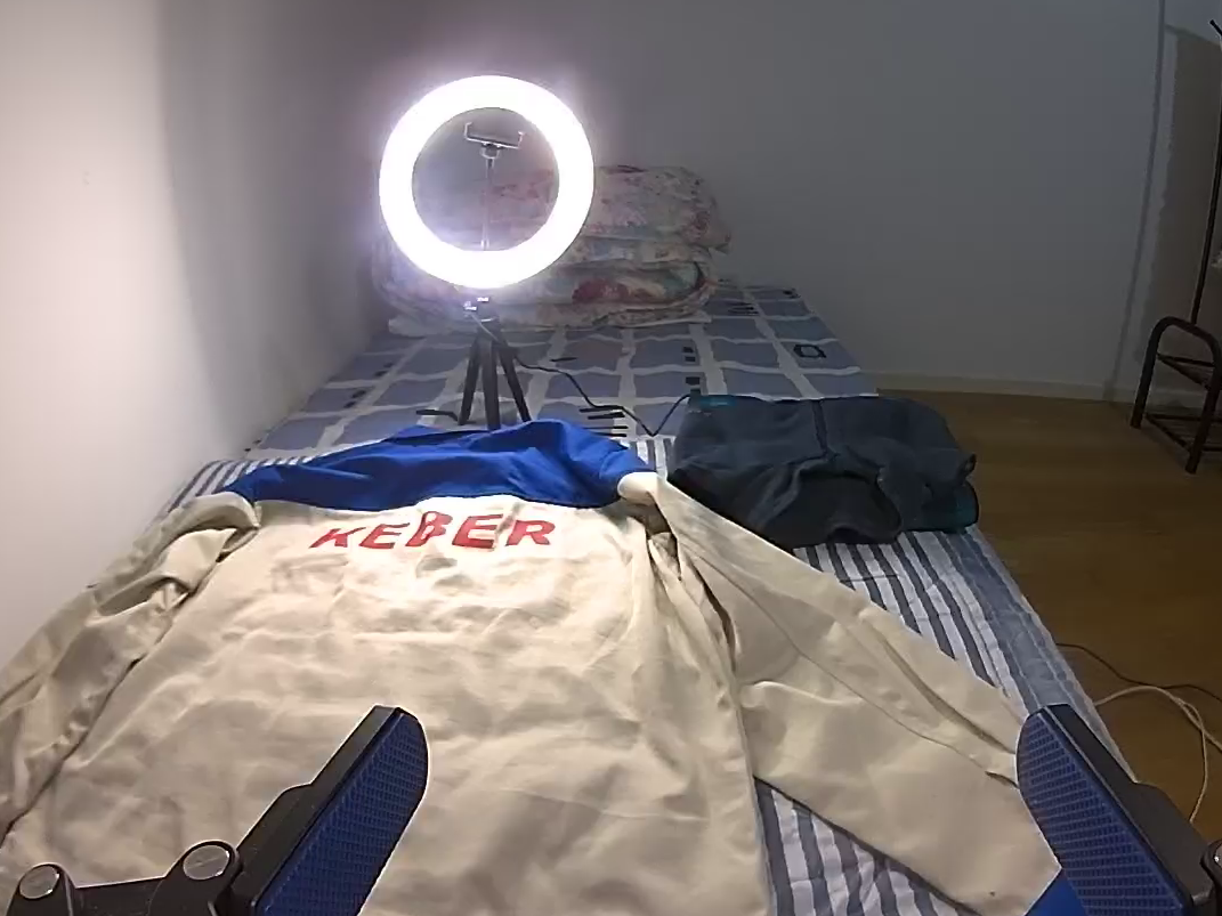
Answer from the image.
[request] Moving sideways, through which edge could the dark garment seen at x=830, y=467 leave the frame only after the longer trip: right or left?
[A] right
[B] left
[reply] B
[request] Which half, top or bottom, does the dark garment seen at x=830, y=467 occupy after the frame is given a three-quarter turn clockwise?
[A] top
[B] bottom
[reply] A
